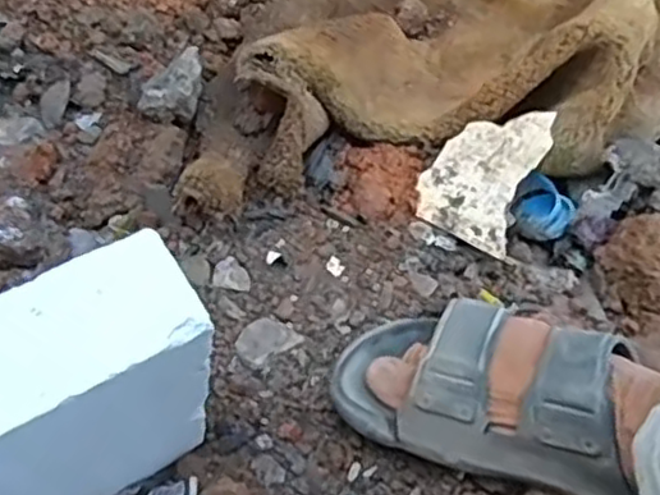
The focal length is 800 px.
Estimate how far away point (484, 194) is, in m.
0.718
